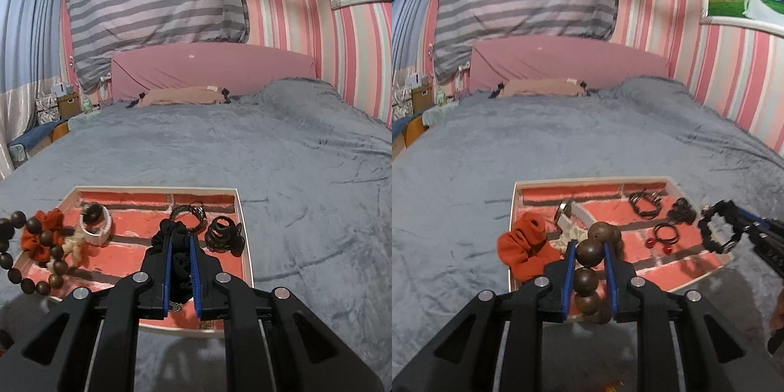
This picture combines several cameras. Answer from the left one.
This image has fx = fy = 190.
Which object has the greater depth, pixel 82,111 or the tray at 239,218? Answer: pixel 82,111
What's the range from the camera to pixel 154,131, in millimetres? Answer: ~733 mm
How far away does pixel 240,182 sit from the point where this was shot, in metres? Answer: ~0.416 m
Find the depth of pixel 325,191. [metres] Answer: ~0.371 m
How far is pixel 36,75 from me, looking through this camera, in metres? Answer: ~1.171 m
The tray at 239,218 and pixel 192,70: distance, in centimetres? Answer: ~163.3 cm
